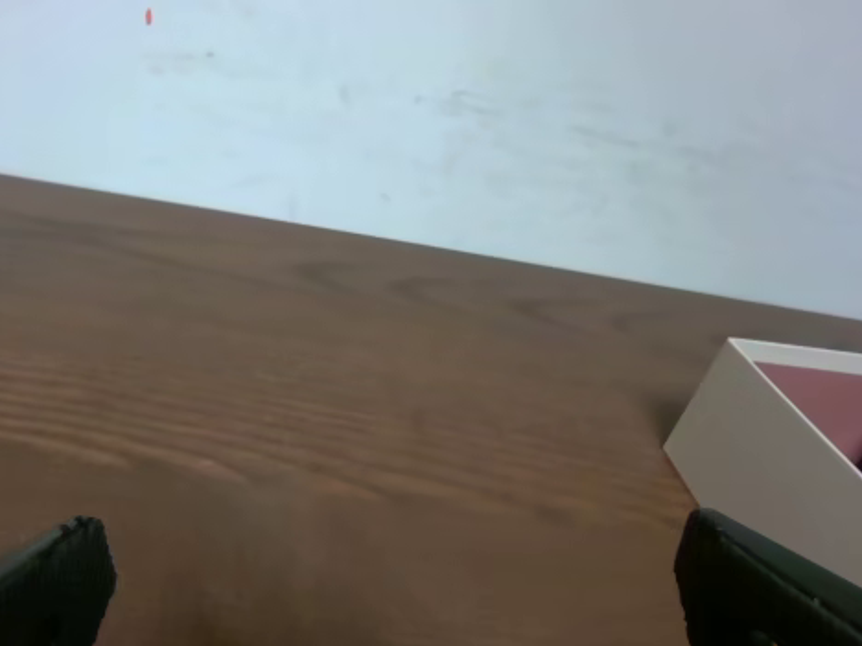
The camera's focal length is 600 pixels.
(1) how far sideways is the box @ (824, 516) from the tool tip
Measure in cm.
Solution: Right by 20.6 centimeters.
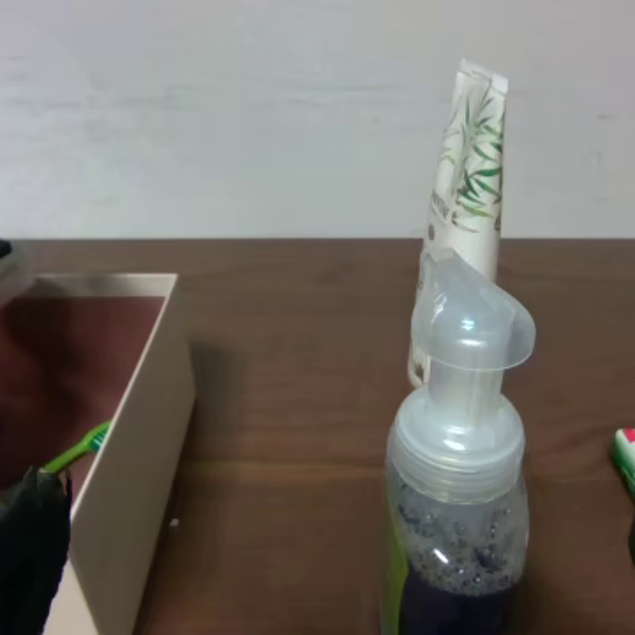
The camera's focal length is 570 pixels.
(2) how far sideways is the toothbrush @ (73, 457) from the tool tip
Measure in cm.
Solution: Left by 16.0 centimeters.
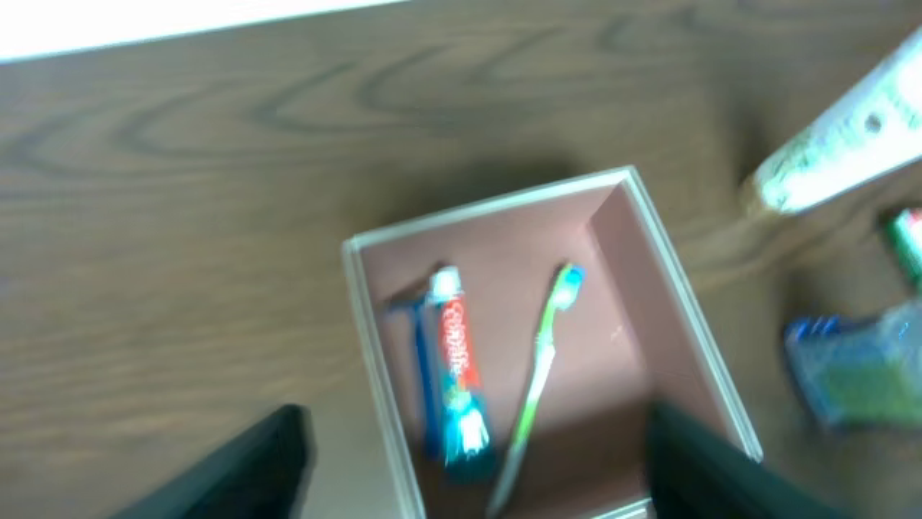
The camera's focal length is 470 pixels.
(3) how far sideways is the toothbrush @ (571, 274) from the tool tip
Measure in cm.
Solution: Right by 8.5 centimeters.
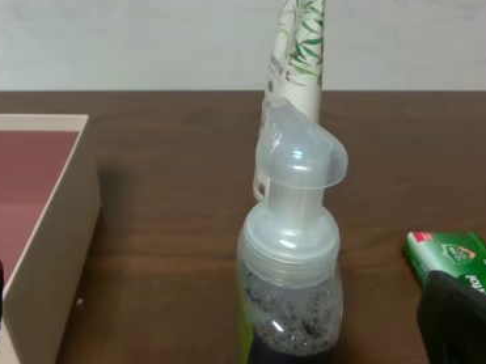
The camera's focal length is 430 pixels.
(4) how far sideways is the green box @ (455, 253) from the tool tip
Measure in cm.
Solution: Right by 17.5 centimeters.
